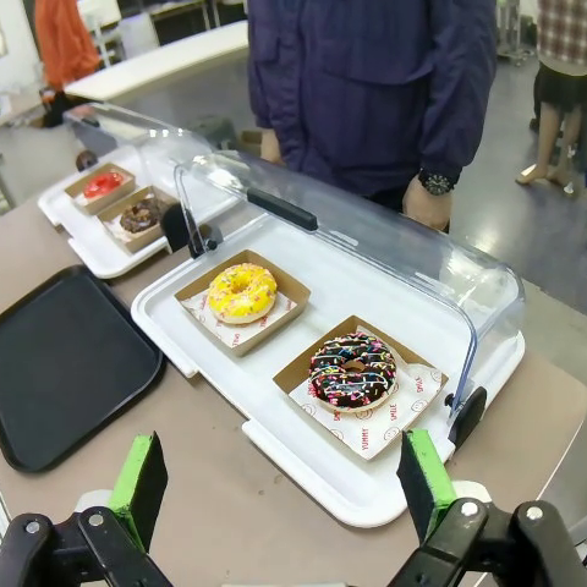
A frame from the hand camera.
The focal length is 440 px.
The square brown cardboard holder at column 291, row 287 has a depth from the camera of 58.2 cm.
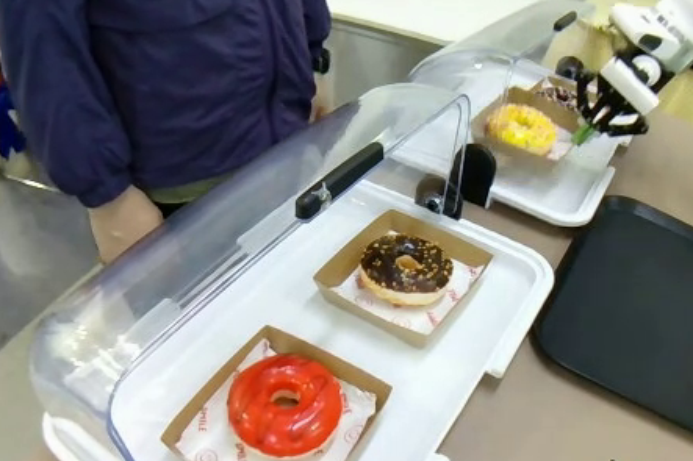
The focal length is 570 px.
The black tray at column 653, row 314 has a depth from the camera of 60.0 cm.
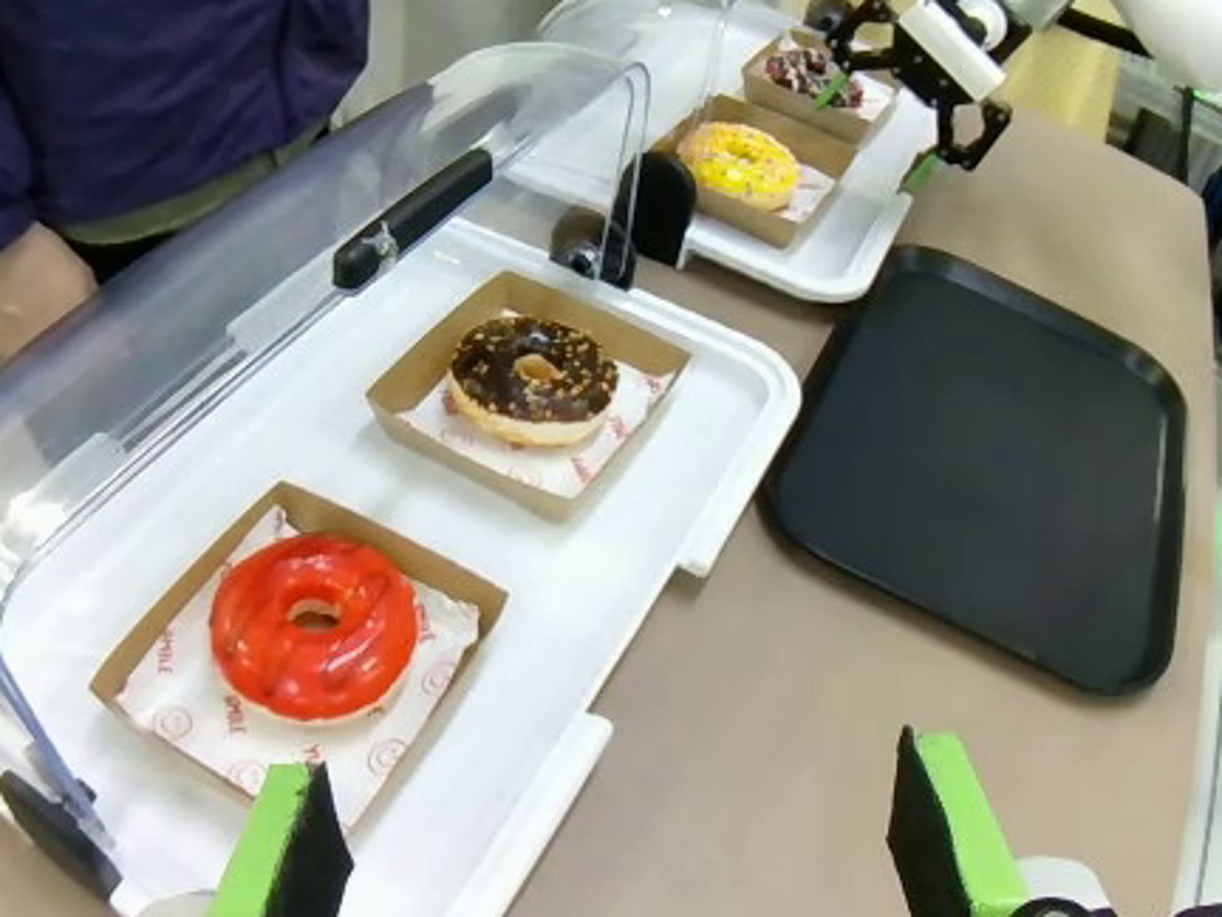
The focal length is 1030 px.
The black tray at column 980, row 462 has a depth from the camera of 60.0 cm.
